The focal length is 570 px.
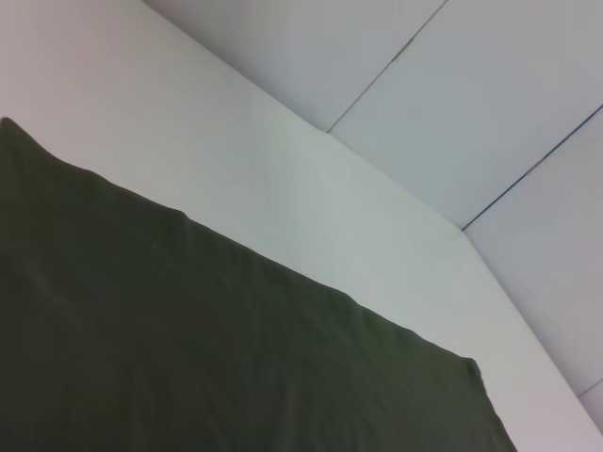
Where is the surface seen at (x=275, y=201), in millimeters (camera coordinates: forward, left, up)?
(588, 20, 29)

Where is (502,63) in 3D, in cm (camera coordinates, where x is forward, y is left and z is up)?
(91.7, -32.8, 26.4)

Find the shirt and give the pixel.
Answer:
(188,358)

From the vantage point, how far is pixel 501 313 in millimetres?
900

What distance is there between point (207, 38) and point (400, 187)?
43.1 cm

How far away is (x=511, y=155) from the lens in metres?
1.047

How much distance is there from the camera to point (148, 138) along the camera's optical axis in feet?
1.618

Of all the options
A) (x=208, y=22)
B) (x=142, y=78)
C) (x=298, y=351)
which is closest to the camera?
(x=298, y=351)

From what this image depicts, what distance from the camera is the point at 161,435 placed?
0.892 ft

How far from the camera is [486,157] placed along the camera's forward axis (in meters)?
1.036

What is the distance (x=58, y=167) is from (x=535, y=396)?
633 mm

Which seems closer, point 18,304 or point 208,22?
point 18,304

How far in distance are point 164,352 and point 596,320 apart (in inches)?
31.81

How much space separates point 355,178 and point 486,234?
37.8cm

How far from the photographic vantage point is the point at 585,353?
901mm

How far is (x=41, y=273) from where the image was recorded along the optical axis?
296mm

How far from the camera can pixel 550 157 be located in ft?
3.471

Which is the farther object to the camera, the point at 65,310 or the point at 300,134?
the point at 300,134
